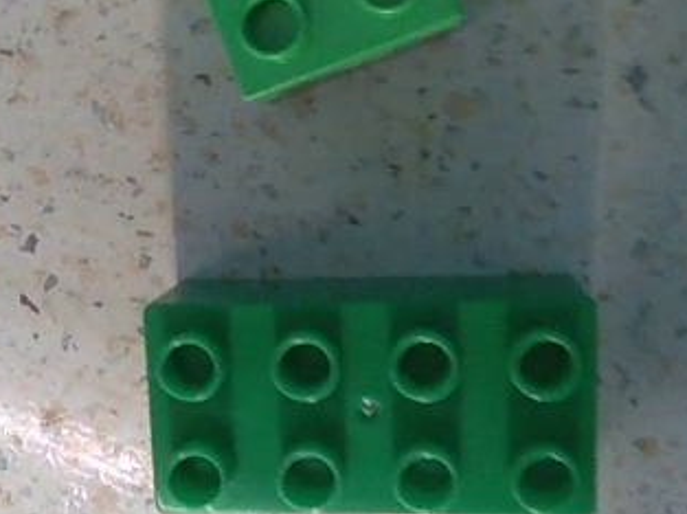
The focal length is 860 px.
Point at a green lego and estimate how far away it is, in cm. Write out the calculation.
Pixel: (398, 398)
Opposite edges: (150, 396), (593, 396)
Span in the image = 593 − 150 = 443 px
Actual span ≈ 6.2 cm
Distance from the camera = focal length × actual span / span in the image = 860 × 6.2 / 443 = 12.0 cm
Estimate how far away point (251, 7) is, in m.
0.112
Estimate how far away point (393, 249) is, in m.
0.137
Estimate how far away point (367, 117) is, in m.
0.135
